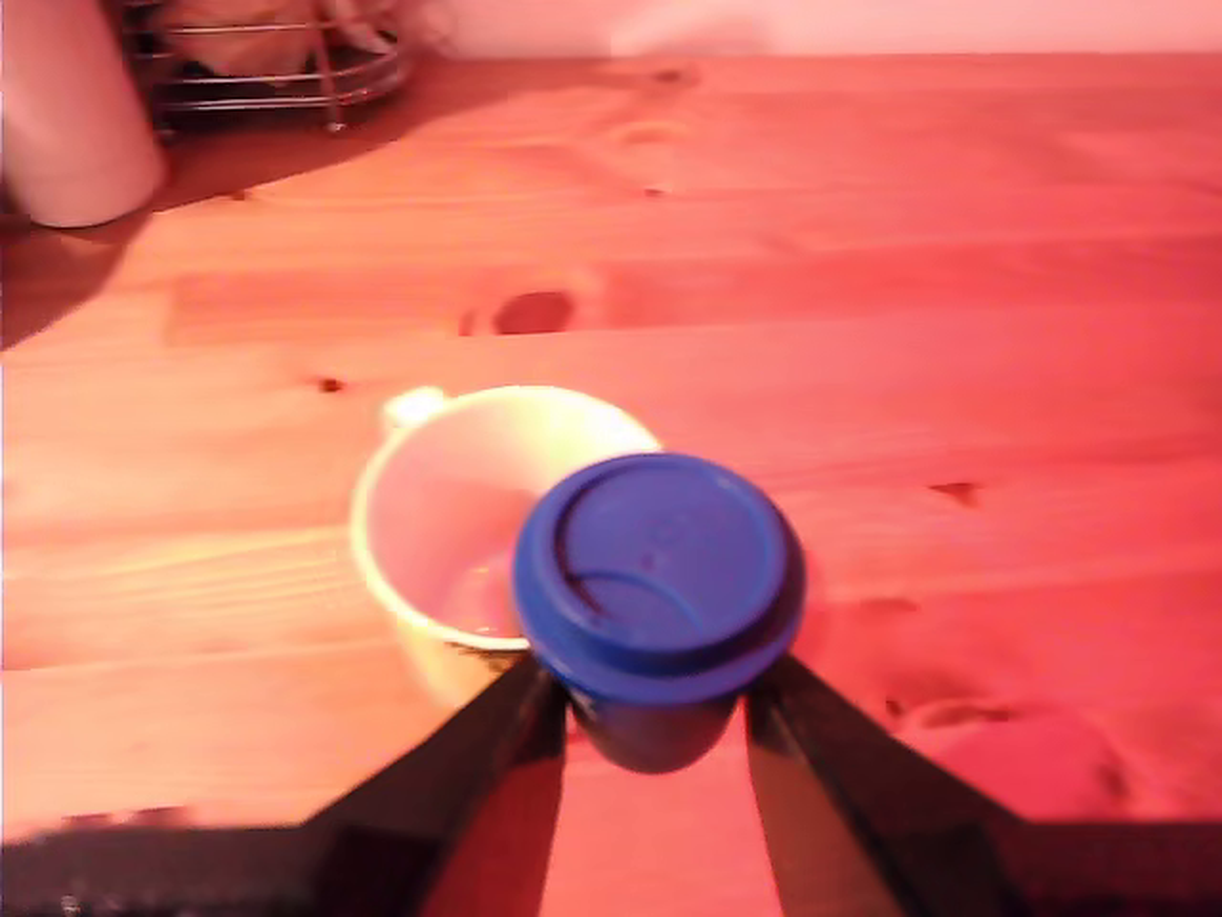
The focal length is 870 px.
If a point cloud filter discards everything nearer than a cutoff distance, which of the open yellow cup or the blue capsule seen at 661,585 could survive while the other is cut? Answer: the open yellow cup
If this photo were rotated 90 degrees clockwise, would the open yellow cup be below or above the blue capsule seen at 661,585? Answer: above
Sweeping a sheet leftward across the whole view, which ends up covered last: the open yellow cup or the blue capsule seen at 661,585? Answer: the open yellow cup
With view-space z negative in front of the camera, would the blue capsule seen at 661,585 or the open yellow cup have a z of smaller magnitude? Answer the open yellow cup or the blue capsule seen at 661,585. Answer: the blue capsule
